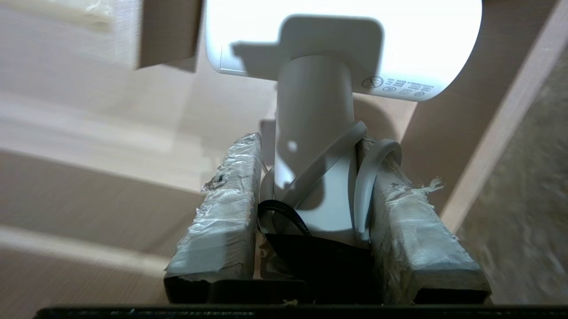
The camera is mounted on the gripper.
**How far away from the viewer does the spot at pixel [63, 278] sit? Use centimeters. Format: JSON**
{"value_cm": 23.3}

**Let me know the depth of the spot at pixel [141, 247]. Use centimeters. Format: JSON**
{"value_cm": 27.5}

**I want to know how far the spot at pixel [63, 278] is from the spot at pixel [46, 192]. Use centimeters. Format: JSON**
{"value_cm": 11.7}

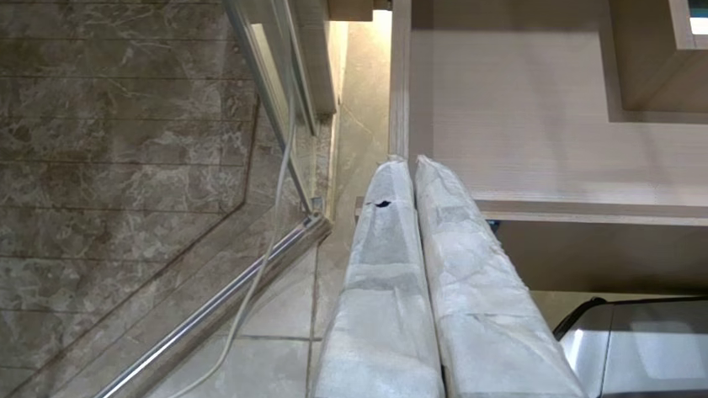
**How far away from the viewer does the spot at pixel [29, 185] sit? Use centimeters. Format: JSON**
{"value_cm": 79.6}

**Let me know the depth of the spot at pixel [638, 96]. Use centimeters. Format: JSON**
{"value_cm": 54.5}

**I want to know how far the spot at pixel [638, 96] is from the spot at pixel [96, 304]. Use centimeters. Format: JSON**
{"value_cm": 70.2}

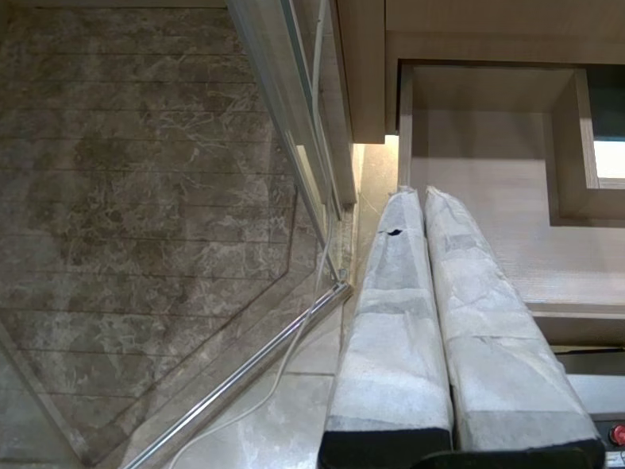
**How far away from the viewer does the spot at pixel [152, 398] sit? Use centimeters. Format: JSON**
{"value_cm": 94.0}

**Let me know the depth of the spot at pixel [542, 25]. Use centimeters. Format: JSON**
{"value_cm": 58.2}

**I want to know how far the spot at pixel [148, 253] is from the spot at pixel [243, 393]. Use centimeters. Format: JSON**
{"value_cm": 32.4}

